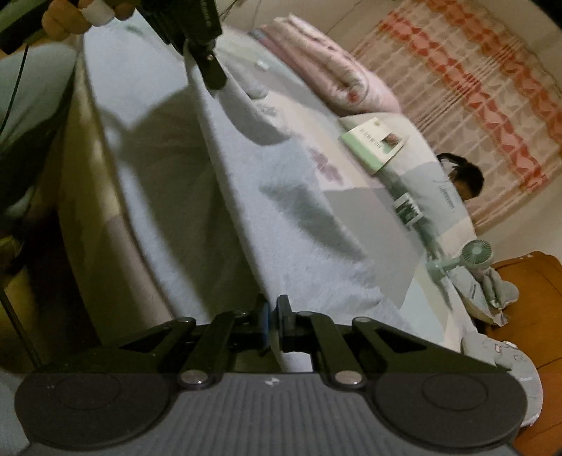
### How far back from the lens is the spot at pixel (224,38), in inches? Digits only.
29.4

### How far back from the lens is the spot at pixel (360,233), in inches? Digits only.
17.6

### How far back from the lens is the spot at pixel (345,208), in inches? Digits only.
18.4

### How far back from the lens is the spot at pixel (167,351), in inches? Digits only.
2.6

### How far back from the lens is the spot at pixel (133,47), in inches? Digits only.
12.8

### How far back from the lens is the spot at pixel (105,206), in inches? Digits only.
7.1

